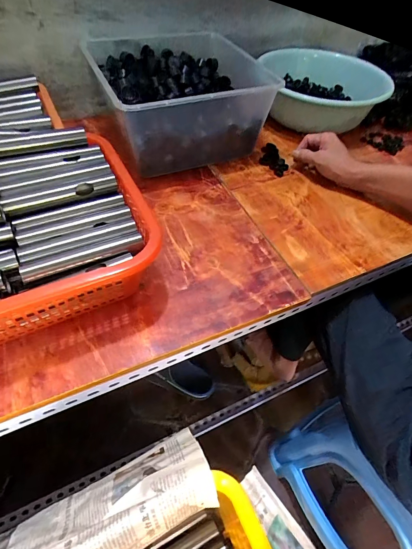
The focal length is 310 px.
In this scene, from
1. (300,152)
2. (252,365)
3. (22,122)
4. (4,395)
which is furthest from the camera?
(252,365)

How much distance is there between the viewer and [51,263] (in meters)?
0.358

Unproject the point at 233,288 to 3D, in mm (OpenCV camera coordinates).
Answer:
(39, 20, 445)

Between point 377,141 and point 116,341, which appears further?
point 377,141

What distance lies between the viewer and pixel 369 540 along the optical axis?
0.782 m

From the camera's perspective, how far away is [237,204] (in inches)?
21.85

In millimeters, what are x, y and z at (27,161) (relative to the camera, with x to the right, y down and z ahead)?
(-244, -155, 426)

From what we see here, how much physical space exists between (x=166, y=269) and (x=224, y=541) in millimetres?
398

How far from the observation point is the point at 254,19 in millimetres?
692

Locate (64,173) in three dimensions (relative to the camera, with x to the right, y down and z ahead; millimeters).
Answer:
(-189, -134, 417)

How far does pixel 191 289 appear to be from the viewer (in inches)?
17.20

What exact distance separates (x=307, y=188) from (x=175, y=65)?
361mm

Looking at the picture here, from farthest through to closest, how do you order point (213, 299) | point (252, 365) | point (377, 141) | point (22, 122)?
point (252, 365) → point (377, 141) → point (22, 122) → point (213, 299)

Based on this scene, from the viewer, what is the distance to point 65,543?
30.9 centimetres

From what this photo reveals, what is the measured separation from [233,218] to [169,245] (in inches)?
5.03

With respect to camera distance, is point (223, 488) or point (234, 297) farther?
point (234, 297)

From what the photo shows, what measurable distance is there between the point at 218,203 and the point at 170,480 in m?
0.416

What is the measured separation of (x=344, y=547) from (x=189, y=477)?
1.936ft

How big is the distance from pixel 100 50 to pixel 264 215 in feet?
1.544

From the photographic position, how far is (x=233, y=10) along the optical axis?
0.633 metres

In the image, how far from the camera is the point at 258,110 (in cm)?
55.9

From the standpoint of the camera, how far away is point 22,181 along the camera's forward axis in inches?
15.89

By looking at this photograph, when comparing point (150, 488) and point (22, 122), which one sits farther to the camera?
point (22, 122)
